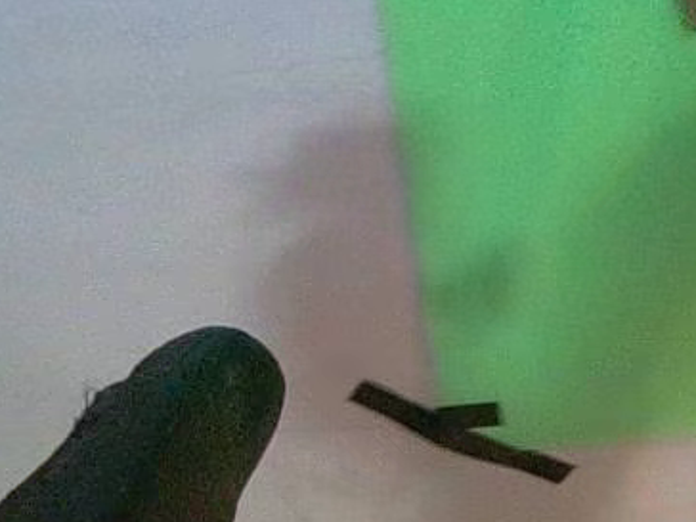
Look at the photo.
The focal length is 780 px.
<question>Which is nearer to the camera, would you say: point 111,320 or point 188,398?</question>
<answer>point 188,398</answer>
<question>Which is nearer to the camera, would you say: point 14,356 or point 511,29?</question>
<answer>point 511,29</answer>
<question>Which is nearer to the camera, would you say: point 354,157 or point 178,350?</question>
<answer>point 178,350</answer>
